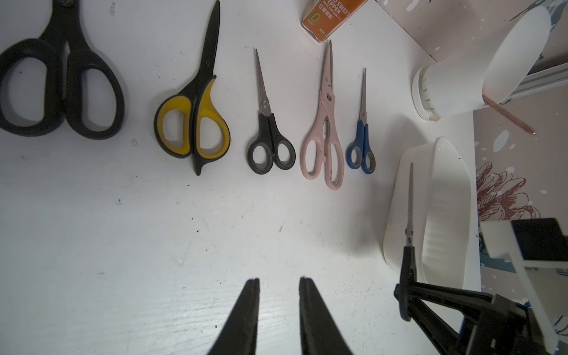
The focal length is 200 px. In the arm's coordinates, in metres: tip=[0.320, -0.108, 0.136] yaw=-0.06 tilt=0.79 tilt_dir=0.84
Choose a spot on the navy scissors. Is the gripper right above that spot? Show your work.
Navy scissors: pixel (359, 145)
Where the gripper would land: (214, 241)
Error right in the picture ≈ 0.217 m
Error up in the picture ≈ 0.117 m
Picture right, in the arm's axes = (cos(yaw), sin(yaw)) = (cos(-0.06), sin(-0.06)) = (0.998, -0.060)
Picture up, in the arm's axes = (-sin(yaw), cos(yaw)) = (0.060, 0.998)
Move = error right · picture right + error up · picture up = 0.217 · (0.998, -0.060) + 0.117 · (0.060, 0.998) = (0.224, 0.104) m
Goal = tip + move = (0.320, -0.108) + (0.224, 0.104) = (0.544, -0.004) m
Length of the move = √(0.224² + 0.104²) = 0.247 m
Lined up (within 0.02 m)? 0.247 ≥ 0.02, so no
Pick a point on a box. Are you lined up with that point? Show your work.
Box: pixel (326, 14)
Where the gripper would land: (214, 241)
Error right in the picture ≈ 0.119 m
Error up in the picture ≈ 0.260 m
Picture right, in the arm's axes = (cos(yaw), sin(yaw)) = (cos(-0.06), sin(-0.06)) = (0.998, -0.060)
Picture up, in the arm's axes = (-sin(yaw), cos(yaw)) = (0.060, 0.998)
Move = error right · picture right + error up · picture up = 0.119 · (0.998, -0.060) + 0.260 · (0.060, 0.998) = (0.134, 0.252) m
Goal = tip + move = (0.320, -0.108) + (0.134, 0.252) = (0.454, 0.144) m
Length of the move = √(0.134² + 0.252²) = 0.285 m
Lined up (within 0.02 m)? 0.285 ≥ 0.02, so no
